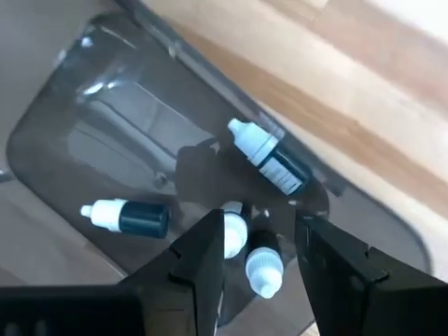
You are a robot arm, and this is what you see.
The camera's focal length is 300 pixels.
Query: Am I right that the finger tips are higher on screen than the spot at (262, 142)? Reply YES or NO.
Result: NO
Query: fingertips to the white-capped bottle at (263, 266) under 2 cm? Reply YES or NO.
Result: NO
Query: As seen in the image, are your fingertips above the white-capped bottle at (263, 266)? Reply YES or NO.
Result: YES
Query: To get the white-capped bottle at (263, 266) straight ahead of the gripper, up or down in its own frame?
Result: down
